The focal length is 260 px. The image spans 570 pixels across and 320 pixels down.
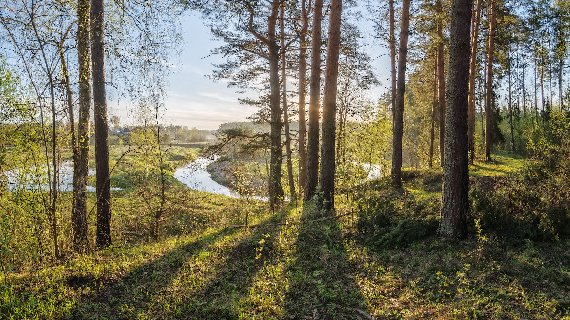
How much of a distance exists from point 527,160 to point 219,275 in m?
6.46

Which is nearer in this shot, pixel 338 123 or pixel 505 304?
pixel 505 304

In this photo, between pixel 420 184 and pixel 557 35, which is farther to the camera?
pixel 557 35

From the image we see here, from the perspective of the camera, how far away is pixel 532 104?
33344mm

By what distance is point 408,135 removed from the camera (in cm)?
3150

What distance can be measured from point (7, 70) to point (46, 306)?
402cm

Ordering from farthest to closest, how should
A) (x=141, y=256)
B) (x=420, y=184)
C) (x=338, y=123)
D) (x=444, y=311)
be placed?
(x=338, y=123) > (x=420, y=184) > (x=141, y=256) > (x=444, y=311)

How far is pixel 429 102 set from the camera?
64.6 feet

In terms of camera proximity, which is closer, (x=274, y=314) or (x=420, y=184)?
(x=274, y=314)

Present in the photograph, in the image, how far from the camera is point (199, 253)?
14.5ft

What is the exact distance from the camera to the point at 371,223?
5.02 m

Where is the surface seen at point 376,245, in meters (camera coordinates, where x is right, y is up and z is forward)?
(1.55, -1.45, 4.50)

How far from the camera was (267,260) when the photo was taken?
162 inches

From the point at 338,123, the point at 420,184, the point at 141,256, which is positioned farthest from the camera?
the point at 338,123

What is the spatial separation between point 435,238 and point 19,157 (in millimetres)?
7357

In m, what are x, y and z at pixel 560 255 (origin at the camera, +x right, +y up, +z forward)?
(3.94, -1.37, 3.78)

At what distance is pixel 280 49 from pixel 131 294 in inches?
440

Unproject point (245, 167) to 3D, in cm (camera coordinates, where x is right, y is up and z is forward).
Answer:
(-131, -24, 873)

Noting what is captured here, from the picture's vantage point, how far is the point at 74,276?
3.62 m

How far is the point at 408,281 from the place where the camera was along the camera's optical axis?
3.38m

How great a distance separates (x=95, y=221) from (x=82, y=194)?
80 centimetres

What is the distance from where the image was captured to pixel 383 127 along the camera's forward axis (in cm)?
1355

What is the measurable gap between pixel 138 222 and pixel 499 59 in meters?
21.1
